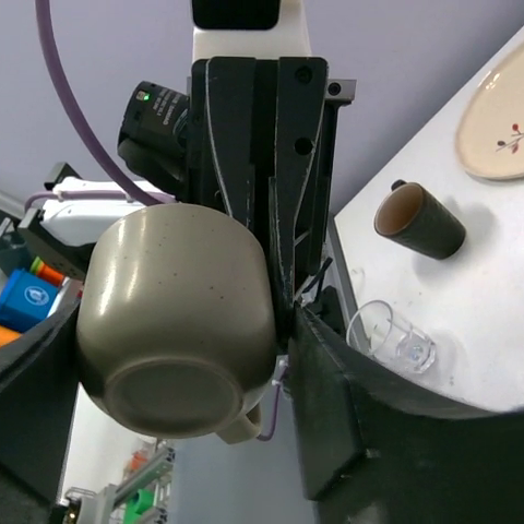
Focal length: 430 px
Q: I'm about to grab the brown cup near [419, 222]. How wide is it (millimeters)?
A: 60 millimeters
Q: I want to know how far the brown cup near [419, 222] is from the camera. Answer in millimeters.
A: 453 millimeters
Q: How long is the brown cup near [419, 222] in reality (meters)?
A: 0.098 meters
